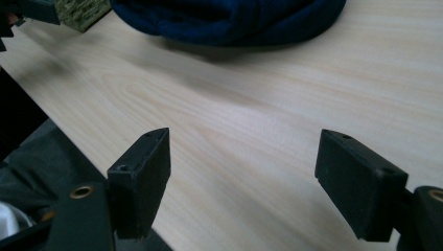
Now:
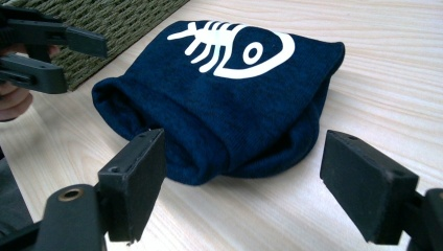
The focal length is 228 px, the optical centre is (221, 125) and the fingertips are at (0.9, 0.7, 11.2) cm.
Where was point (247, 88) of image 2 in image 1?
out of view
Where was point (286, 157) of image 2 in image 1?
[314, 8]
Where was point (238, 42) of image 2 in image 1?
out of view
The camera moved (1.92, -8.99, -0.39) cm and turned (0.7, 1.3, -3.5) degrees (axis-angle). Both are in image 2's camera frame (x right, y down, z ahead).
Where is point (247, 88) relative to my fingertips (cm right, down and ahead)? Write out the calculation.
Same point in image 1: out of view, so can't triangulate
Depth by eye: about 19.0 cm
Right of the camera = (x - centre x) * depth / focal length = (247 - 221) * 19.0 / 228 = 2.2 cm
Down from the camera = (y - centre y) * depth / focal length = (88 - 125) * 19.0 / 228 = -3.1 cm
Offset = (right, down, depth) - fingertips = (2.2, -3.1, 19.0) - (0.9, 0.7, 11.2) = (1.3, -3.8, 7.8) cm
Between the fingers? no
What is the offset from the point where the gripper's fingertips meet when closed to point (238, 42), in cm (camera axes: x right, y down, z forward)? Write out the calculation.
Same point in image 1: out of view, so can't triangulate
Depth by eye: about 21.1 cm
Right of the camera = (x - centre x) * depth / focal length = (238 - 221) * 21.1 / 228 = 1.6 cm
Down from the camera = (y - centre y) * depth / focal length = (42 - 125) * 21.1 / 228 = -7.7 cm
Offset = (right, down, depth) - fingertips = (1.6, -7.7, 21.1) - (0.9, 0.7, 11.2) = (0.7, -8.4, 9.9) cm
Between the fingers? no
